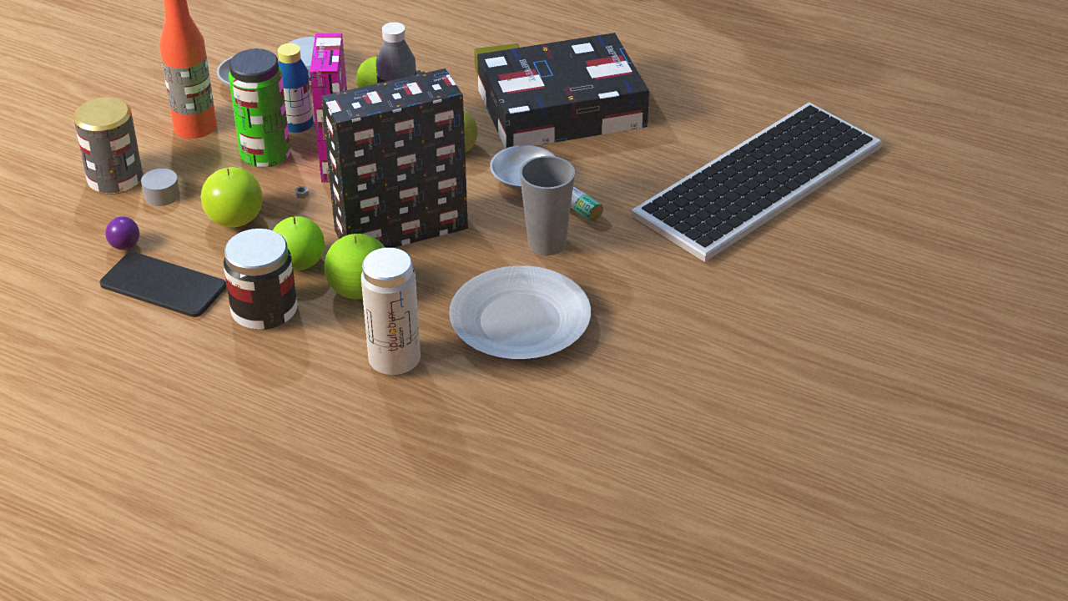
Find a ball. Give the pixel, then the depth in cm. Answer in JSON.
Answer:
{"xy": [122, 233], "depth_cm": 219.6}

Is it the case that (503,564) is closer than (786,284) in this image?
Yes

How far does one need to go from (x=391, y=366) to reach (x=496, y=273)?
0.686 feet

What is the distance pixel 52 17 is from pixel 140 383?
853 millimetres

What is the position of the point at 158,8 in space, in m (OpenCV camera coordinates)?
(-0.577, -0.448, 2.669)

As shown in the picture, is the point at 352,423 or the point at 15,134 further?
the point at 15,134

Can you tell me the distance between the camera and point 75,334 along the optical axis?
210.4cm

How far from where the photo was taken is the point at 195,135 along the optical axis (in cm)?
240.7

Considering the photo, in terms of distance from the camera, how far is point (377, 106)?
2.099m

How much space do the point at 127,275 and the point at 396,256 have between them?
1.332ft

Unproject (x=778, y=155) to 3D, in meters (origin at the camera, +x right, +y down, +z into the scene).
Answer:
(0.329, -0.195, 2.345)

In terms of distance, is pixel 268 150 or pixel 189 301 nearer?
pixel 189 301

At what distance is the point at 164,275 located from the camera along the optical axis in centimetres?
217.3

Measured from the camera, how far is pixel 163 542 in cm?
185.2

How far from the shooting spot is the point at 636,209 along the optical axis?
7.424ft

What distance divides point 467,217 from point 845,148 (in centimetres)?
52.5

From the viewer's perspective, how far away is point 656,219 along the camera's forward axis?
2.247 meters

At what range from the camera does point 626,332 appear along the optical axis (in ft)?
6.896
